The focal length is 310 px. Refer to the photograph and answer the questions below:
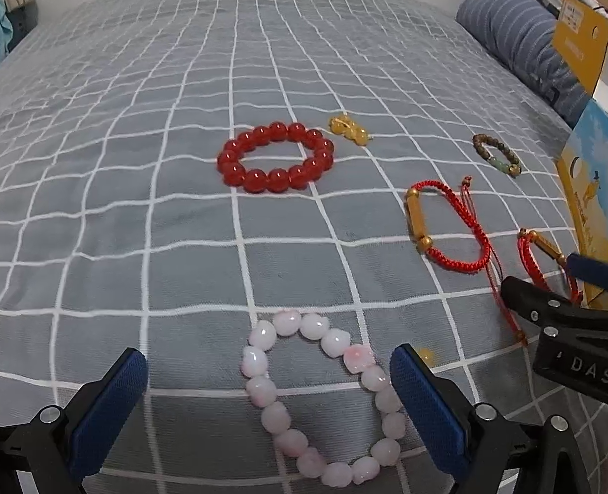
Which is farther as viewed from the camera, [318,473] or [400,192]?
[400,192]

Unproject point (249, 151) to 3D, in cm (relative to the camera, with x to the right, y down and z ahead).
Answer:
(-3.5, -6.5, 19.7)

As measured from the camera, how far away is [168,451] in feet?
0.29

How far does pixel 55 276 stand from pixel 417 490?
8.06 inches

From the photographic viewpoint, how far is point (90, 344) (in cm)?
10.5

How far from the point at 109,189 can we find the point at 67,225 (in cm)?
3.6

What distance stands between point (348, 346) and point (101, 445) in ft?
0.33

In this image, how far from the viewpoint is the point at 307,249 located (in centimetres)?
15.2

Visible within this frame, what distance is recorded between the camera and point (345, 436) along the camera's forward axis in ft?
0.34

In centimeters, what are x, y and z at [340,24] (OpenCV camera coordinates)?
(9.5, -48.2, 52.9)

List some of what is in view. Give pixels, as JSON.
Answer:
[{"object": "pink bead bracelet", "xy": [322, 402]}, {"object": "blue striped pillow", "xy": [523, 37]}]

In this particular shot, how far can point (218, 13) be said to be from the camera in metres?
0.52

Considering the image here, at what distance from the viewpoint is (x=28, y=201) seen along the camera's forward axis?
0.15 meters

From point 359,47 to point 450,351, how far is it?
0.48 m

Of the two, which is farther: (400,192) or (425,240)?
(400,192)

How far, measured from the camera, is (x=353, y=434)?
0.344ft

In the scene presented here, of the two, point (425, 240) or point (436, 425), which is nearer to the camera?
point (436, 425)

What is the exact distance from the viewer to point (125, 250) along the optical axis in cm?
13.8
